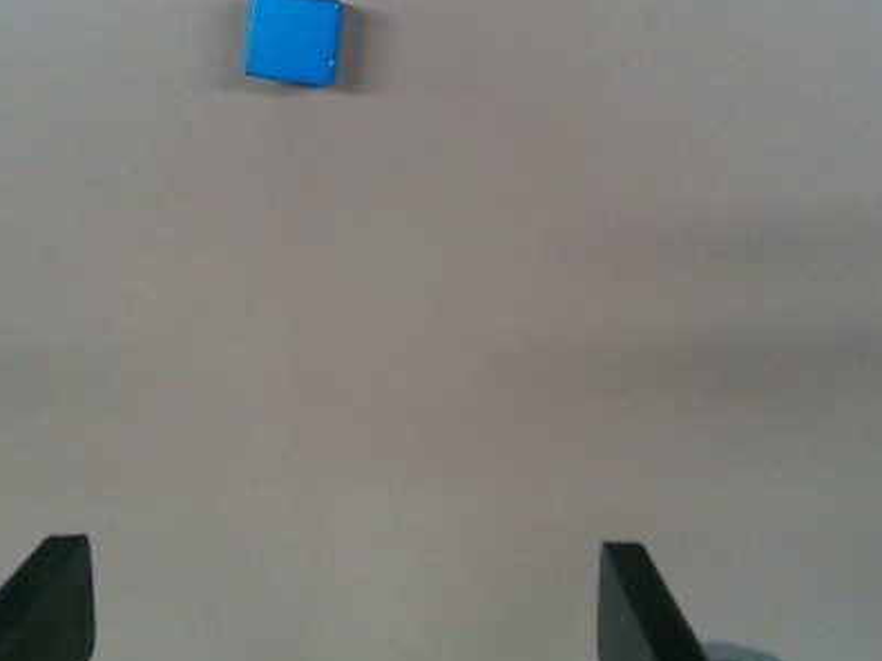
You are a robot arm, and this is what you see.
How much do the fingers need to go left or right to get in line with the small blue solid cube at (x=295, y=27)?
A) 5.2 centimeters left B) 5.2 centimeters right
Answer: A
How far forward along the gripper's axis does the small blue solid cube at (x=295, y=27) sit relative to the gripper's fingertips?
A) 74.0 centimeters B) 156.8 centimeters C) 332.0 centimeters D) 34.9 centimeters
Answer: D
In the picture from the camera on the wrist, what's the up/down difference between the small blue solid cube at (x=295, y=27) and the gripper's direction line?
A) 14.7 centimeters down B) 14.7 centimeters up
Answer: B
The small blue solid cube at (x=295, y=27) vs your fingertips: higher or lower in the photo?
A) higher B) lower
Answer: A
